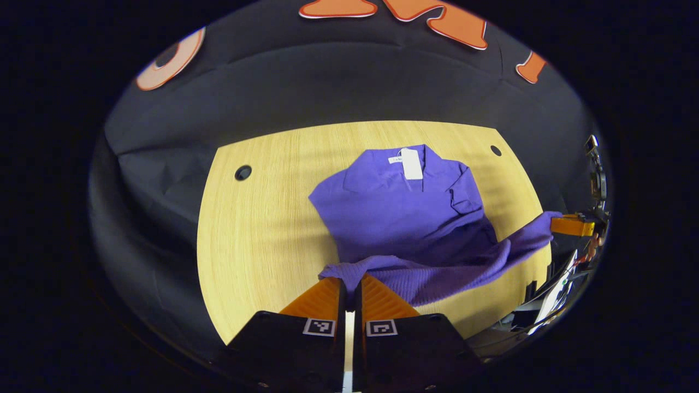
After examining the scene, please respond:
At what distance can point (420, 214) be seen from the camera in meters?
0.316

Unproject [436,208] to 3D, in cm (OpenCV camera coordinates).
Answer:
(17.6, 1.7, 31.8)

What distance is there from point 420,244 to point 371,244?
9.1 centimetres

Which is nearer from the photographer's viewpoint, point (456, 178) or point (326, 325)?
point (326, 325)

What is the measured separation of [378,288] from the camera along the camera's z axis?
11.2cm

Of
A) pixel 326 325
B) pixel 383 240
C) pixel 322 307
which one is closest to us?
pixel 326 325

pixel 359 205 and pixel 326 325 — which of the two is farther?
pixel 359 205

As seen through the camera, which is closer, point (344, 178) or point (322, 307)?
point (322, 307)

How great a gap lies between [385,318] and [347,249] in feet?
0.725

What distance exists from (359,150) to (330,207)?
6.51 inches

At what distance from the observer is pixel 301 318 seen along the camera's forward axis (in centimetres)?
6.7

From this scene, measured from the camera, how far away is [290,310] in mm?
79

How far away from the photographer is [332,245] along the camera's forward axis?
30.2cm

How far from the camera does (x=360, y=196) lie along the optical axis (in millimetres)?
335

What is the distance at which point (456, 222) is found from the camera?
1.022ft

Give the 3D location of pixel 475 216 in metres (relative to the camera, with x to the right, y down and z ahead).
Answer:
(0.278, 0.040, 0.309)

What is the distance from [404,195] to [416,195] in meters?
0.024

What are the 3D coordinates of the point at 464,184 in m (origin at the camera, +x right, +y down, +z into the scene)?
(0.261, -0.041, 0.328)

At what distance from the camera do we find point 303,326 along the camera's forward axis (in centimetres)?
6.0

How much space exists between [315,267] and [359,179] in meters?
0.206

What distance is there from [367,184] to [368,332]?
11.91 inches

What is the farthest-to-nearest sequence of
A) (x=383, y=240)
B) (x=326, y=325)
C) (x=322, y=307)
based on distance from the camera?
(x=383, y=240)
(x=322, y=307)
(x=326, y=325)

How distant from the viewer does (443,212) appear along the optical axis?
318 millimetres
